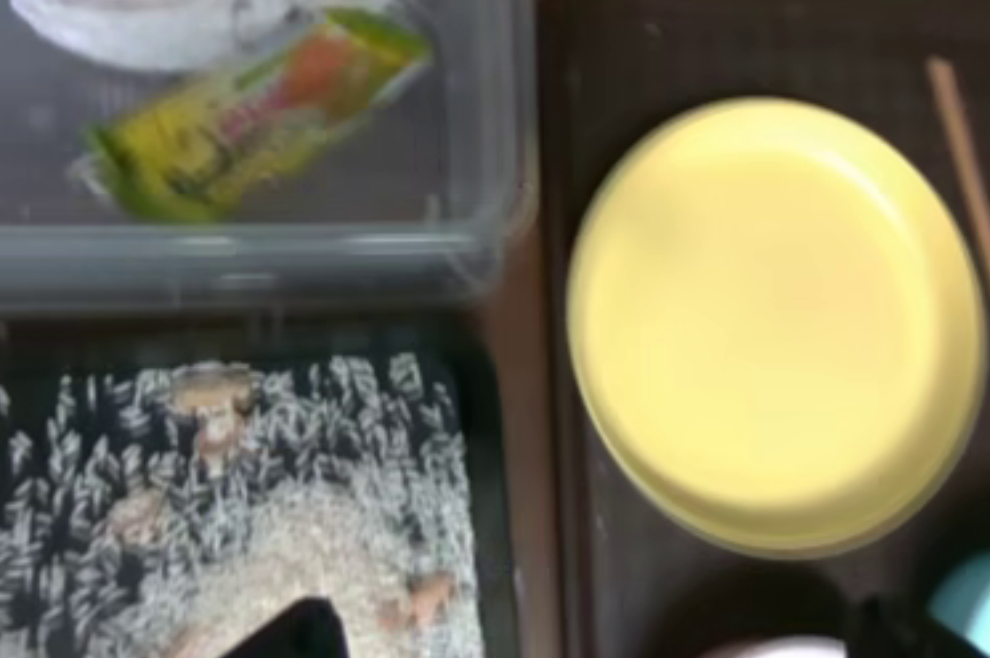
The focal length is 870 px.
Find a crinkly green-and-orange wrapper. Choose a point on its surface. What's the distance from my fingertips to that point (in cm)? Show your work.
Where the fingertips would meet: at (580, 638), depth: about 9.5 cm
Crinkly green-and-orange wrapper: at (242, 128), depth: about 30.9 cm
Forward = object depth - fingertip depth = 30.9 - 9.5 = 21.4 cm
Right of the fingertips: about -12.3 cm
Down from the fingertips: about -10.7 cm
Total distance = sqrt(forward^2 + right^2 + down^2) = sqrt(21.4^2 + (-12.3)^2 + (-10.7)^2) = 26.9 cm
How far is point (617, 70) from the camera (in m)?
0.368
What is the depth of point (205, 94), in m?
0.305
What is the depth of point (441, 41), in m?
0.347
